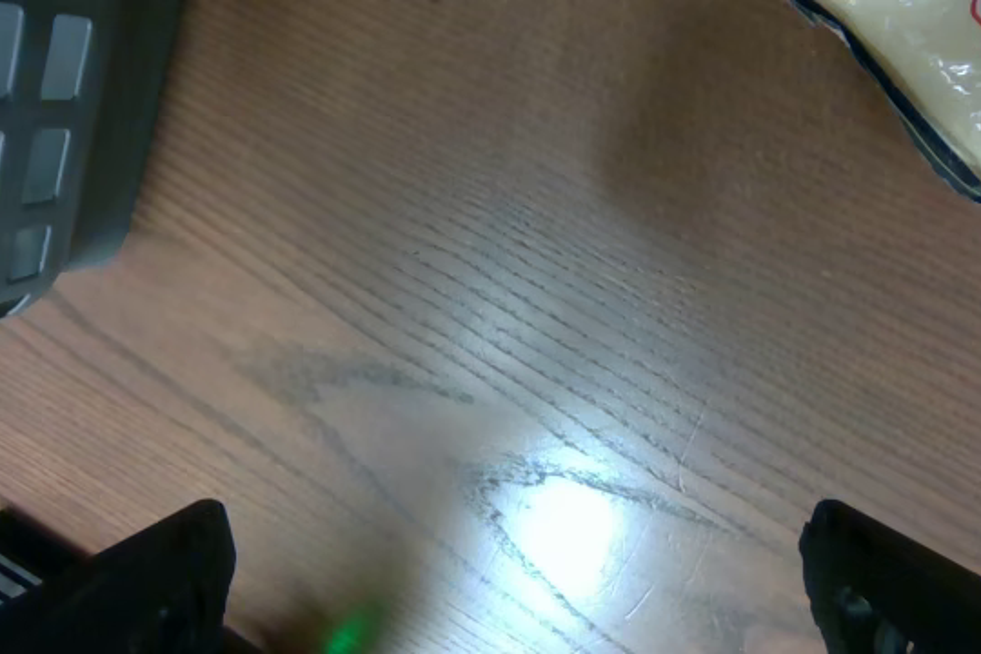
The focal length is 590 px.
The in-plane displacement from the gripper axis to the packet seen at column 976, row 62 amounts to 0.105 metres right and 0.068 metres up.
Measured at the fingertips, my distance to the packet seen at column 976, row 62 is 0.145 metres.
